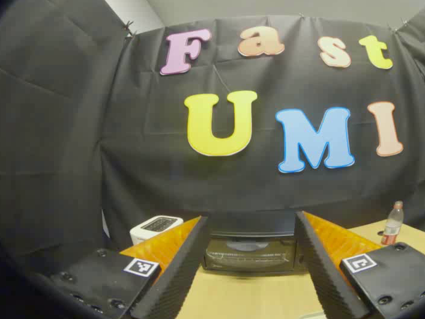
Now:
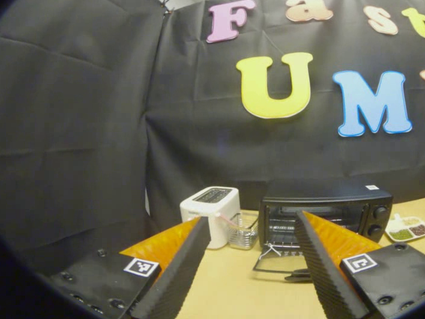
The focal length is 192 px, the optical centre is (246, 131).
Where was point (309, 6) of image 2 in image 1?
[262, 39]
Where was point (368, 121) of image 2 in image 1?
[308, 157]
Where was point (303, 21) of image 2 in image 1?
[253, 56]
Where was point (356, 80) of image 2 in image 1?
[299, 118]
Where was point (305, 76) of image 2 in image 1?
[248, 115]
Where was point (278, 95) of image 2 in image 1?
[221, 134]
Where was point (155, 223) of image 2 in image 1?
[115, 244]
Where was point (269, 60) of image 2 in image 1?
[215, 98]
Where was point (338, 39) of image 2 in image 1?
[286, 75]
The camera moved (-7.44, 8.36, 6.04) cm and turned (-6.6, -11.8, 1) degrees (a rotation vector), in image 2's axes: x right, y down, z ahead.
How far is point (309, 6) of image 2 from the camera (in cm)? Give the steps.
Same point in image 1: (262, 39)
Lens distortion: too large to triangulate
Depth ≈ 82.0 cm
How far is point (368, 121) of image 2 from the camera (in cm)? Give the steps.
Same point in image 1: (308, 157)
Lens distortion: too large to triangulate
Depth ≈ 70.1 cm
